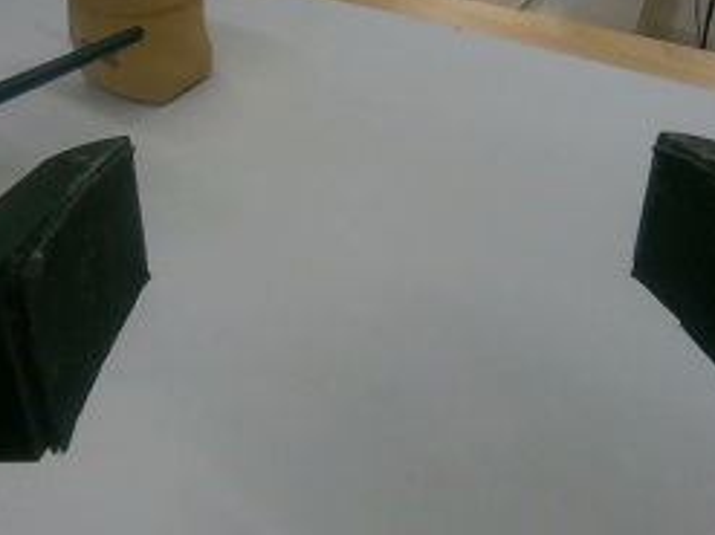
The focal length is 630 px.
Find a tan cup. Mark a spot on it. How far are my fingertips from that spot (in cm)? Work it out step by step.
Where the fingertips would meet: pixel (396, 236), depth ~ 11.2 cm
Tan cup: pixel (154, 1), depth ~ 34.0 cm
Ahead = object depth - fingertip depth = 34.0 - 11.2 = 22.8 cm
Right of the fingertips ~ -11.2 cm
Down from the fingertips ~ -11.0 cm
Straight-line distance = sqrt(ahead**2 + right**2 + down**2) = sqrt(22.8**2 + (-11.2)**2 + (-11.0)**2) = 27.7 cm
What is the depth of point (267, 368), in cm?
23.1
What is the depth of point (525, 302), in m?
0.255
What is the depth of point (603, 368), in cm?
22.9
